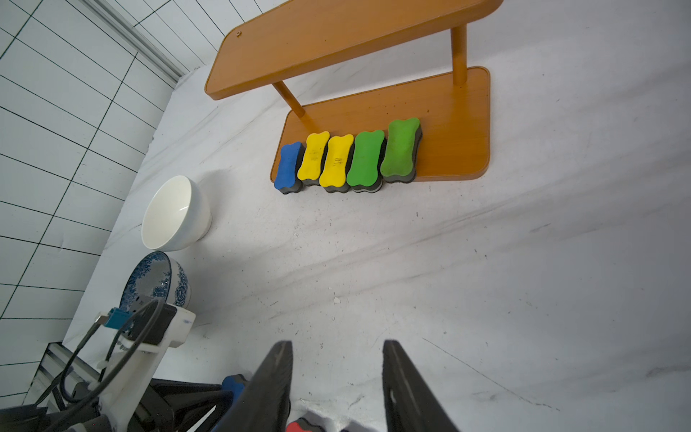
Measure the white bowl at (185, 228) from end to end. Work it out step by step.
Real span: about 12.2 cm
Edge pixels: (141, 237), (204, 195)
Apparent span = sqrt((204 - 141)^2 + (237 - 195)^2) = 76 px
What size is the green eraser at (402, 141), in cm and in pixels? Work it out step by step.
Real span: about 7.1 cm
Edge pixels: (396, 181), (406, 120)
Apparent span = sqrt((406 - 396)^2 + (181 - 120)^2) = 62 px
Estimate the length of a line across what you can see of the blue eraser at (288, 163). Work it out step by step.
Real span: about 7.1 cm
Edge pixels: (287, 193), (290, 144)
Apparent span = sqrt((290 - 287)^2 + (193 - 144)^2) = 49 px
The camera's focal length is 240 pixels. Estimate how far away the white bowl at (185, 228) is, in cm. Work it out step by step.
Distance = focal length * real span / apparent span = 240 * 12.2 / 76 = 38.5 cm
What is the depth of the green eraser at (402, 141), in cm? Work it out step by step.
Distance = focal length * real span / apparent span = 240 * 7.1 / 62 = 27.5 cm
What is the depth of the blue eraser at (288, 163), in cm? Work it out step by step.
Distance = focal length * real span / apparent span = 240 * 7.1 / 49 = 34.8 cm
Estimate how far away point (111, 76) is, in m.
0.632
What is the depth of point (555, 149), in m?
0.234
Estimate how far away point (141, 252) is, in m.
0.491
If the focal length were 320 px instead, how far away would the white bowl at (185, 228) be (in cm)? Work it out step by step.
Distance = focal length * real span / apparent span = 320 * 12.2 / 76 = 51.4 cm
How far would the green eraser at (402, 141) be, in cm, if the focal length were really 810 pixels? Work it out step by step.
Distance = focal length * real span / apparent span = 810 * 7.1 / 62 = 92.8 cm
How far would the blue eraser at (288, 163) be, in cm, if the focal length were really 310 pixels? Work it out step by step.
Distance = focal length * real span / apparent span = 310 * 7.1 / 49 = 44.9 cm
